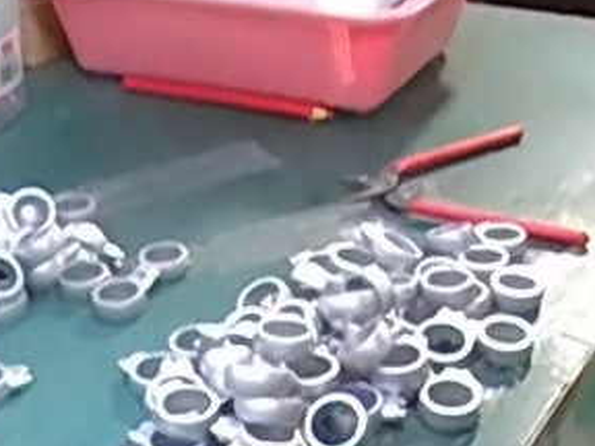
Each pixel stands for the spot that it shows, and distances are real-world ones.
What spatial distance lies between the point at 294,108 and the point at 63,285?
0.807 ft

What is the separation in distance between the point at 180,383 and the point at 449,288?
0.437 feet

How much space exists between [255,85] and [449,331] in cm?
32.6

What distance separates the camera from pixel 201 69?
0.80 meters

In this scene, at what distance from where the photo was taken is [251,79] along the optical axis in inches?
30.99

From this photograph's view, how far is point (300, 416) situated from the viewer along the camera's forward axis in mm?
453

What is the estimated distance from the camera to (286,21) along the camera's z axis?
0.74 metres

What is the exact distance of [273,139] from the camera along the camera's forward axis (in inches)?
28.96

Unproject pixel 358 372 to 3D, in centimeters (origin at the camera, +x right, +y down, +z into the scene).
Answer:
(2.5, 6.1, 47.7)

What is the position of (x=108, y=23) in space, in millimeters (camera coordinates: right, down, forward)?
(-130, -138, 811)

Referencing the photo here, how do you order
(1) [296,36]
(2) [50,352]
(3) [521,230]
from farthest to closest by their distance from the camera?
(1) [296,36], (3) [521,230], (2) [50,352]

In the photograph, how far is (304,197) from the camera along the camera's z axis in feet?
2.17

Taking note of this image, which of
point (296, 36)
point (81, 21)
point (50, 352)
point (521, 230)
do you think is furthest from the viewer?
point (81, 21)

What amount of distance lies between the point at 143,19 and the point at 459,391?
1.363 feet

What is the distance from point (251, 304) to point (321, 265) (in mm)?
41

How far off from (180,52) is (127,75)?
0.166 feet

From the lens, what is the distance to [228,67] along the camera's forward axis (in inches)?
31.05

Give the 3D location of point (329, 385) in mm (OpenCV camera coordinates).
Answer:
(13, 66, 473)

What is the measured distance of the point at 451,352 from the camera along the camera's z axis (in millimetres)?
507

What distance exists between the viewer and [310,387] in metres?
0.47

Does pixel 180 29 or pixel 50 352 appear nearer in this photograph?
pixel 50 352

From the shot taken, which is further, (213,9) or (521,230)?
(213,9)

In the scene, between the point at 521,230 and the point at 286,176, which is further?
the point at 286,176
